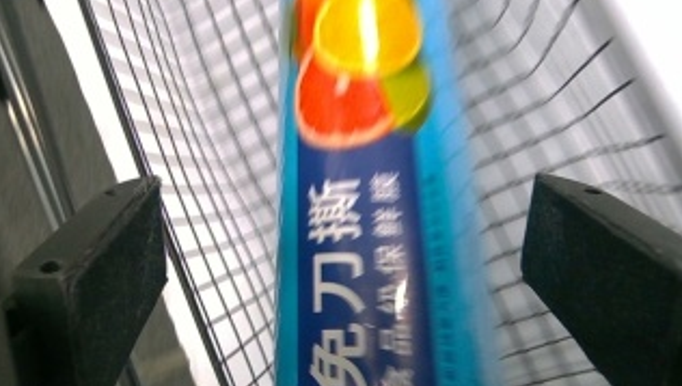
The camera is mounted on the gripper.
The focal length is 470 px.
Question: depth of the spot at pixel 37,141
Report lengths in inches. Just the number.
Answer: 40.1

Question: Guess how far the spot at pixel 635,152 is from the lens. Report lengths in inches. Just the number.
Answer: 7.7

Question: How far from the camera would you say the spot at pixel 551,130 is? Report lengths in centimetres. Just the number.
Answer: 20.5

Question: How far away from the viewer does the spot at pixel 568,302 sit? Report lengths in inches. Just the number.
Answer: 3.7

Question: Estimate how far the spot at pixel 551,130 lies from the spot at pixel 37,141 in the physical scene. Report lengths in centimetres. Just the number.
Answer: 114.0

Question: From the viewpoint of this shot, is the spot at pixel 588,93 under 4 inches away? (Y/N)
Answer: N

